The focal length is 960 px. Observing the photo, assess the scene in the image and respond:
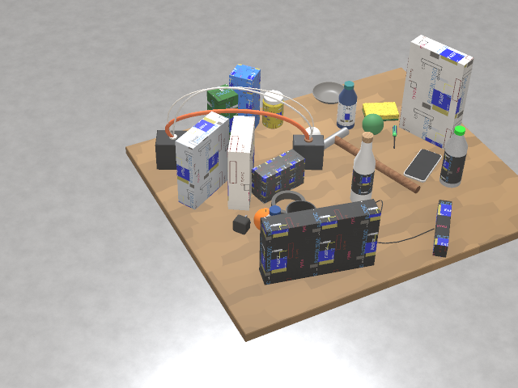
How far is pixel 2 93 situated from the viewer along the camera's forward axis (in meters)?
4.43

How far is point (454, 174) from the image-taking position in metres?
2.76

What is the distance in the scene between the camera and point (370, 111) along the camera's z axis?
3.03 m

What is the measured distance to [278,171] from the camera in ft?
8.84

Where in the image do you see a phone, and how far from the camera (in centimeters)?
[422,166], 285.5 centimeters

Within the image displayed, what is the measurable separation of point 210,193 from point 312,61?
6.764 ft

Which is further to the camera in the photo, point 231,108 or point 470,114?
point 470,114

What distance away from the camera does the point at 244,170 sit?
2.61 meters

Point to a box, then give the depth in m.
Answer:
[435,90], 2.833 m

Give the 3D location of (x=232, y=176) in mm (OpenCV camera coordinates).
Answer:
(-72, -48, 2629)

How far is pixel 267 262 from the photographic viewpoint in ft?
8.01

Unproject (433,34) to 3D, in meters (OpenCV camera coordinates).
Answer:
(0.882, -0.808, 4.866)

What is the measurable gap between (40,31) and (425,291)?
244.3cm

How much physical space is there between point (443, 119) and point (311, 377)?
3.259ft

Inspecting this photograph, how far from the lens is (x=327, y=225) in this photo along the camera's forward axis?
2.41m

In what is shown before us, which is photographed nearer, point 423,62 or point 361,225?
point 361,225

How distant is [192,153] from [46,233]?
136.0 centimetres

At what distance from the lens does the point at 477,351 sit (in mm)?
3334

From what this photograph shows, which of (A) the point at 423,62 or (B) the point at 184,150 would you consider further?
(A) the point at 423,62
